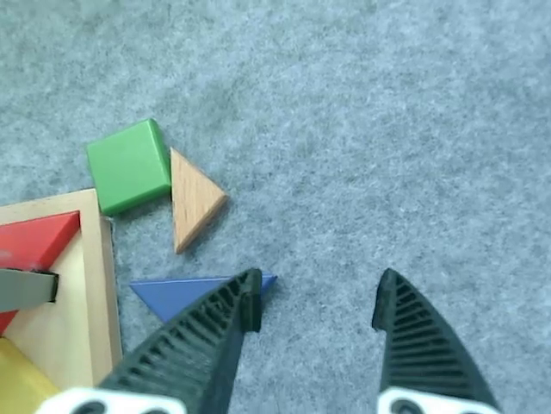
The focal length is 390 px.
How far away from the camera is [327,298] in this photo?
0.166m

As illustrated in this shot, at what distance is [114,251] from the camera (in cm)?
18.5

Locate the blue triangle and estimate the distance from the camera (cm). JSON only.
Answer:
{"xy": [171, 296], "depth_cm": 16.8}

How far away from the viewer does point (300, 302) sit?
0.551ft

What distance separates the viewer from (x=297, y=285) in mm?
169

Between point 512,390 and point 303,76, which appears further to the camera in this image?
point 303,76

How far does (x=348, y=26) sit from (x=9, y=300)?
18.8 cm

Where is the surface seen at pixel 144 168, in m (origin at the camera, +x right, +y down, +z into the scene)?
(-0.065, -0.018, 0.177)

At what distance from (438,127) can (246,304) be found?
113 mm

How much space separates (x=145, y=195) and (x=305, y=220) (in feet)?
0.240

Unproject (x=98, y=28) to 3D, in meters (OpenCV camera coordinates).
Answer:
(-0.098, -0.093, 0.203)

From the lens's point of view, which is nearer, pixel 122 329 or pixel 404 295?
pixel 404 295

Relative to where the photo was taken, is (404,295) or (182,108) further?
(182,108)

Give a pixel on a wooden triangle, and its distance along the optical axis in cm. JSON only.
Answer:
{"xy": [190, 206], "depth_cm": 17.1}

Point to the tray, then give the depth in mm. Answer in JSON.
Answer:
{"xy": [108, 294], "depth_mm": 178}

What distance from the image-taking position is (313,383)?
162 millimetres

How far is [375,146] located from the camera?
0.170 meters

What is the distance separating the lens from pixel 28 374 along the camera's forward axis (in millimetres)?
177

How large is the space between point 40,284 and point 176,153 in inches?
3.32

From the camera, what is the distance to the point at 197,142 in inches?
7.29

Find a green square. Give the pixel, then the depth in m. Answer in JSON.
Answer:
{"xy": [128, 166], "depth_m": 0.179}
